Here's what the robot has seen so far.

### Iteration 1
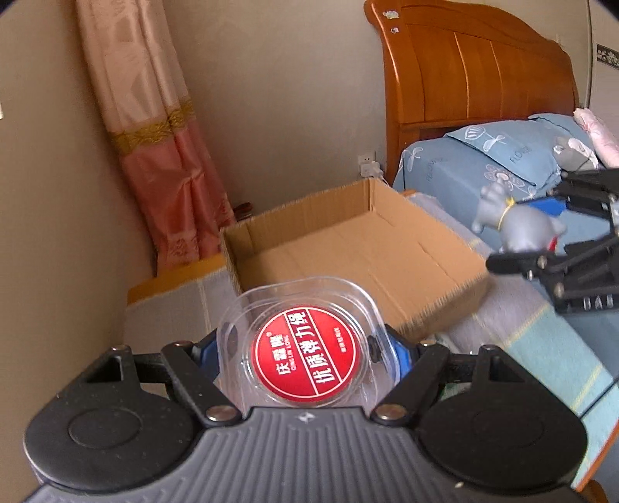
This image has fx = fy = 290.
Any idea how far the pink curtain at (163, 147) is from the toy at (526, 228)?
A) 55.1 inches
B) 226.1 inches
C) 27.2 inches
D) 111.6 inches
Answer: C)

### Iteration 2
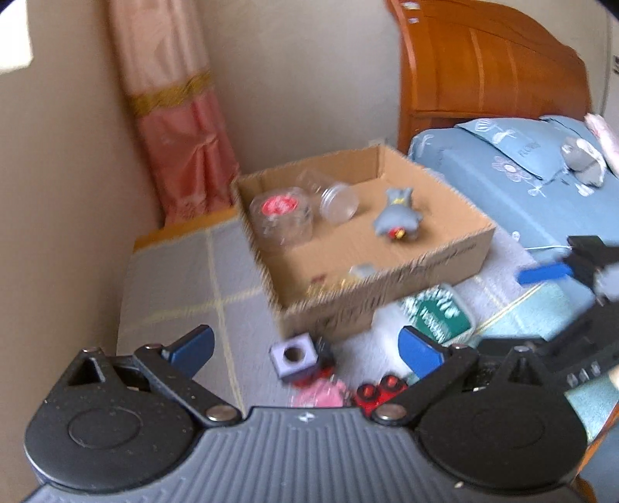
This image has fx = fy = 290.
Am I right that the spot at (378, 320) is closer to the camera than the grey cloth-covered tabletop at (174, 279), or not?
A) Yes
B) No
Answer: A)

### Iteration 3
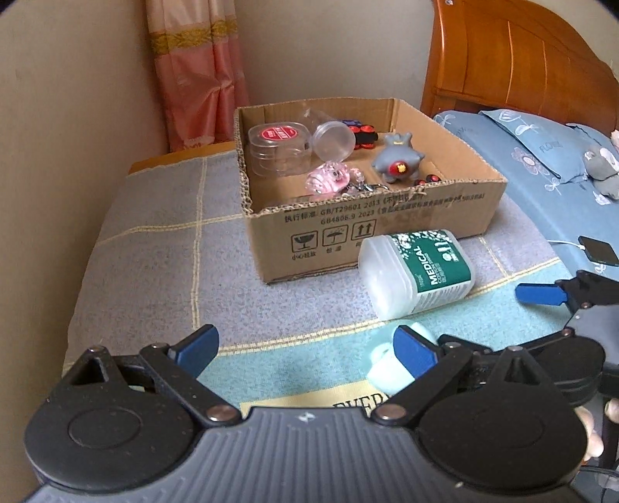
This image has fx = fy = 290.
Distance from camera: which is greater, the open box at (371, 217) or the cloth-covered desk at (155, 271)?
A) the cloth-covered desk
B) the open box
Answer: A)
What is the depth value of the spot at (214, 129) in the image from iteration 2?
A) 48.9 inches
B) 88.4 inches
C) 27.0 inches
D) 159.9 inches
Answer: C)
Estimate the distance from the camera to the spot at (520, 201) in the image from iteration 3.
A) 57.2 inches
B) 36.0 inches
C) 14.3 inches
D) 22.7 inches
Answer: D)
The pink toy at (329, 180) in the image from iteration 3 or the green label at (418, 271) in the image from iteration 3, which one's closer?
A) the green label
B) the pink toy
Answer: A)
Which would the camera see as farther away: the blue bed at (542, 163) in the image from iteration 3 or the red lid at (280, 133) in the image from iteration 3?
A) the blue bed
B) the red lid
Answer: A)
